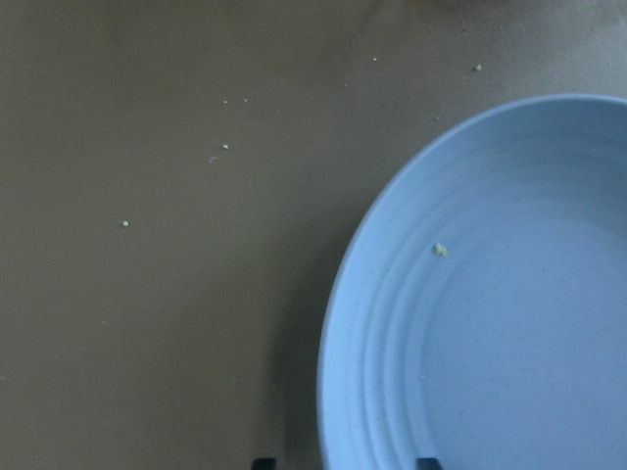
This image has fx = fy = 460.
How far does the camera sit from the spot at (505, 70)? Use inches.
approximately 8.4 in
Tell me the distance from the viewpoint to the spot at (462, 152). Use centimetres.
approximately 17.8 cm
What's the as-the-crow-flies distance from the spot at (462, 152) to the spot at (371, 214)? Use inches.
approximately 2.0 in
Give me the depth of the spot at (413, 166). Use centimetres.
approximately 16.4 cm
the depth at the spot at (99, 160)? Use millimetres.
approximately 177 mm
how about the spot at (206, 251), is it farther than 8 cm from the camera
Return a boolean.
true
